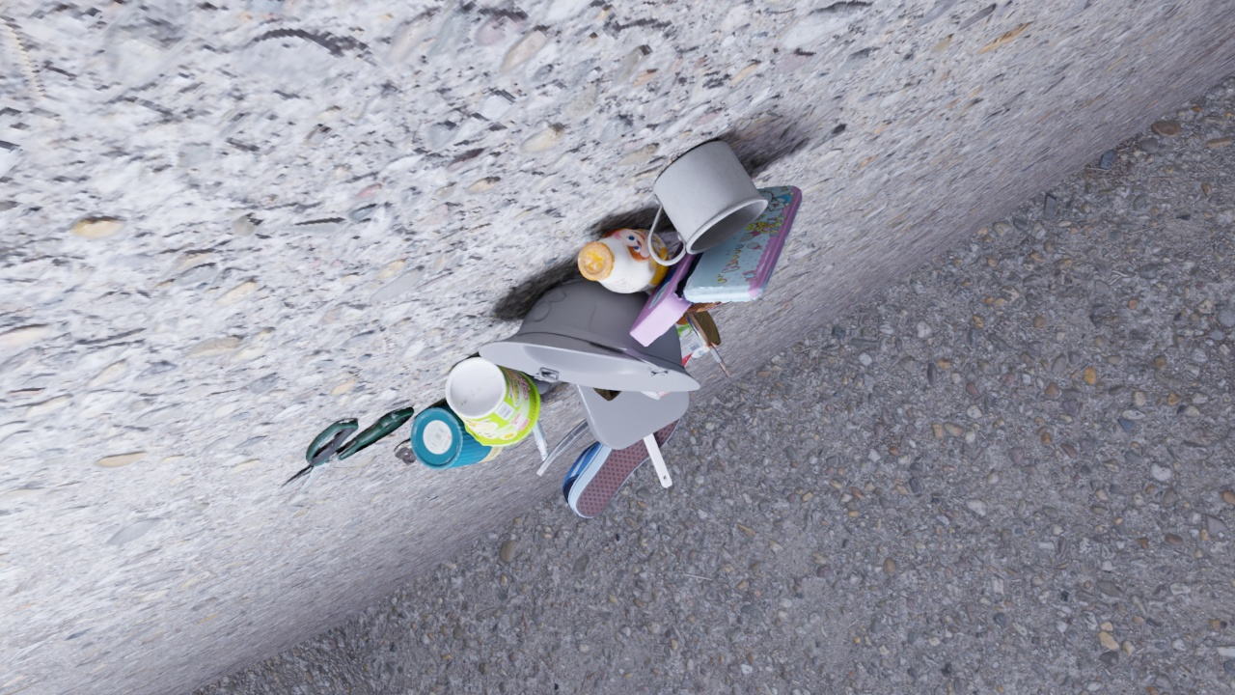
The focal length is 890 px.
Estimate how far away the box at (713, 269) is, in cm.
87.1
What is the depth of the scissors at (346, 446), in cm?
105.0
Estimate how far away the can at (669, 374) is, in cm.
122.3
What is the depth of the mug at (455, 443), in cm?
113.4
